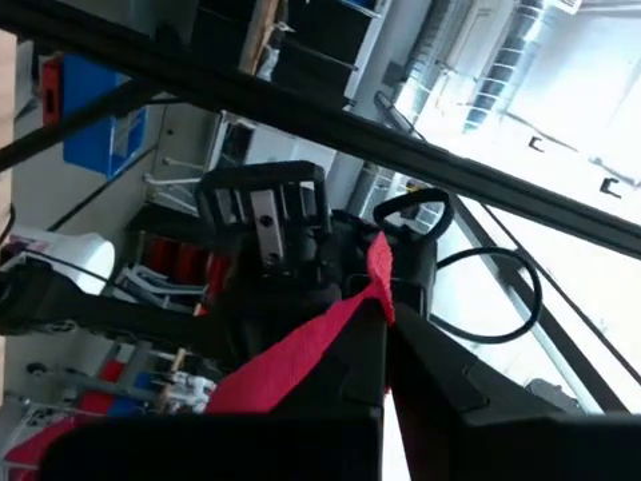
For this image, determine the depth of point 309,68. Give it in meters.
4.180 m

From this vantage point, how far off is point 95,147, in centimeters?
184.5 cm

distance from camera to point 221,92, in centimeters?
43.2 cm

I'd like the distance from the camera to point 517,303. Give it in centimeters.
178.1 cm

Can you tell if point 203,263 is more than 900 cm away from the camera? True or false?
False

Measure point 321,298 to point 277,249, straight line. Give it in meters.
0.031 m

